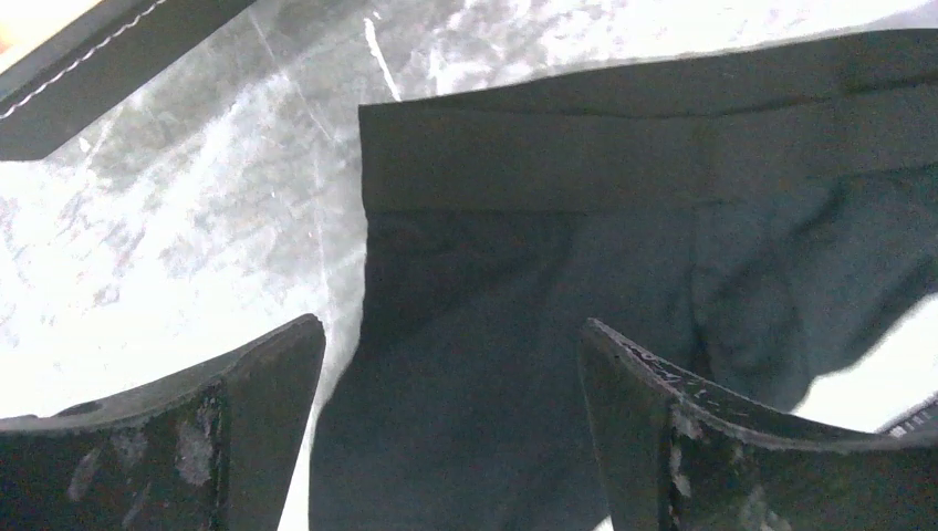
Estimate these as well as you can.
> Give the along-axis distance from the fingertip plane to the black cloth at column 685, row 199. Tell me briefly.
8.7 cm.
> Give the lateral move that would center the gripper on the black cloth at column 685, row 199. Tell me briefly.
Best guess: 10.8 cm to the right.
